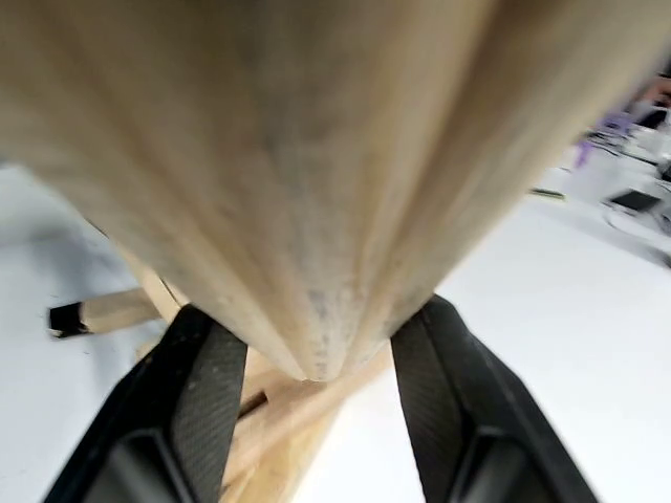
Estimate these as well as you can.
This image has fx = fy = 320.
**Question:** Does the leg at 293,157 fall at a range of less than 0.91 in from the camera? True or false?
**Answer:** False

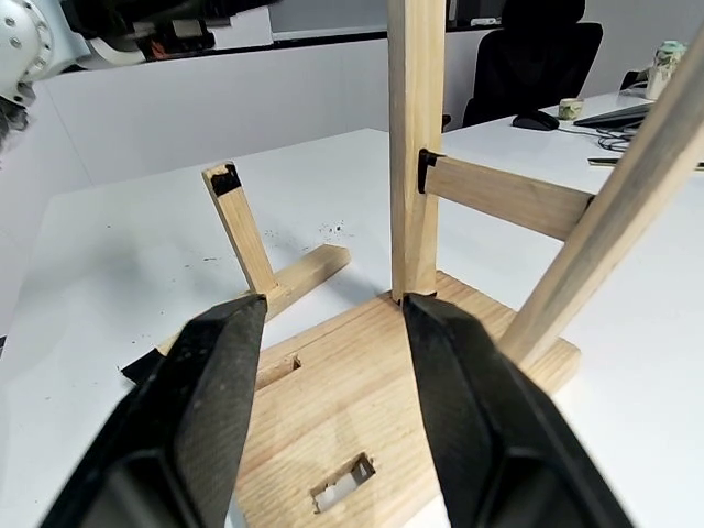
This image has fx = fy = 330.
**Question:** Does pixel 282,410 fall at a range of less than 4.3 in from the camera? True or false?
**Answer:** False

